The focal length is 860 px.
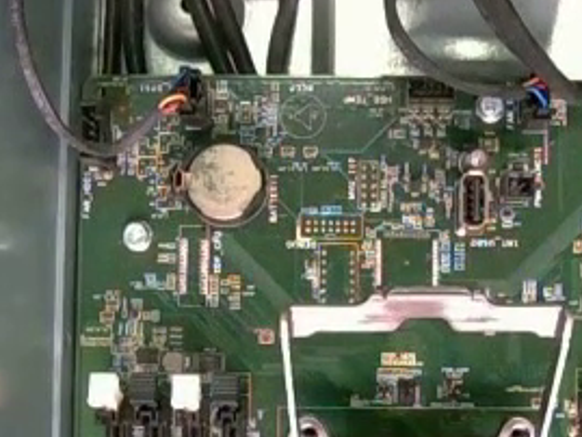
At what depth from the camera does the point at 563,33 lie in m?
0.244

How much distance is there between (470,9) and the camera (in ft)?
0.814

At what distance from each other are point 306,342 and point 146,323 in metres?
0.043

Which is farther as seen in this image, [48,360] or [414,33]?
[414,33]

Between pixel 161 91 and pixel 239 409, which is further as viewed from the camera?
pixel 161 91

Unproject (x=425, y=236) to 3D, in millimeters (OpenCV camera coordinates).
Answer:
(36, 5, 228)

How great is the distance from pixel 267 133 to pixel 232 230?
0.092 ft

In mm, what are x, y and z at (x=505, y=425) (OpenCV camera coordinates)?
(56, 54, 218)

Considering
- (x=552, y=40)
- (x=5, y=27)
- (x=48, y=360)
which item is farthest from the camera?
(x=552, y=40)

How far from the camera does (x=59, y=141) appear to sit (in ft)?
0.766

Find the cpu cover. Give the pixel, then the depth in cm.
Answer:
[392,312], 22.1 cm

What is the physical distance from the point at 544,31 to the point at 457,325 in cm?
9.1

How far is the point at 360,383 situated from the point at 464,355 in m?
0.029

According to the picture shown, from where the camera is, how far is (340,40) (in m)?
0.251

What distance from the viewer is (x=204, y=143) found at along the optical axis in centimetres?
23.7

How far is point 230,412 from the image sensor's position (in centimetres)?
21.3

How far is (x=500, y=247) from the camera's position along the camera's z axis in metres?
0.226

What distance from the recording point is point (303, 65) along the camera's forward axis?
0.252 metres
